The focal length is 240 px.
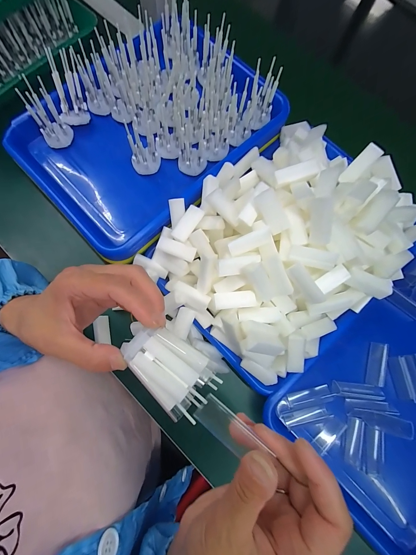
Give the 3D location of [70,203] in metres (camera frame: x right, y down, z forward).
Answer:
(-0.213, -0.112, 0.371)

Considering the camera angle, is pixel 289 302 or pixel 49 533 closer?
pixel 49 533

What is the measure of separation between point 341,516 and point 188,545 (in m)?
0.094

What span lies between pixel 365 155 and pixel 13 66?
1.803 feet

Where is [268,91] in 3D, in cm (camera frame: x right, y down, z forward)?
(7.7, -24.0, 34.0)

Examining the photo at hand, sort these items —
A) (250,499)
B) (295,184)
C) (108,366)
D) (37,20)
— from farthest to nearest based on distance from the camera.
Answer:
(37,20) → (295,184) → (108,366) → (250,499)

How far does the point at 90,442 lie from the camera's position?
0.663 ft

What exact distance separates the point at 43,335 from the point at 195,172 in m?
0.274

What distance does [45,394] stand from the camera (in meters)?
0.194

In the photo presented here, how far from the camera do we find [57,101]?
1.132 ft

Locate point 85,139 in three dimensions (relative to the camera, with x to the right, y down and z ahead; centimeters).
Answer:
(-18.3, -20.3, 36.7)

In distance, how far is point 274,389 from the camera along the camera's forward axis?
289 mm

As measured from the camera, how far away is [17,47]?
0.412 metres

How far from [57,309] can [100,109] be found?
0.327m

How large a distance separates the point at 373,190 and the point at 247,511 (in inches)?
12.44

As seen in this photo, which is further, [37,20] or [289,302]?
[37,20]

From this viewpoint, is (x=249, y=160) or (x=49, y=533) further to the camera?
(x=249, y=160)

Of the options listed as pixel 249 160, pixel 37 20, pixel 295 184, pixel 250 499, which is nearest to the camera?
pixel 250 499

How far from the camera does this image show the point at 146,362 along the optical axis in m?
0.170

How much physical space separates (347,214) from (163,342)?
0.238 metres

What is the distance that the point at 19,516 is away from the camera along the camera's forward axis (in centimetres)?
14.0

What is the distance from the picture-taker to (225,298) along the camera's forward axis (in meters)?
0.274

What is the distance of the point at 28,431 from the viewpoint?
0.168 metres
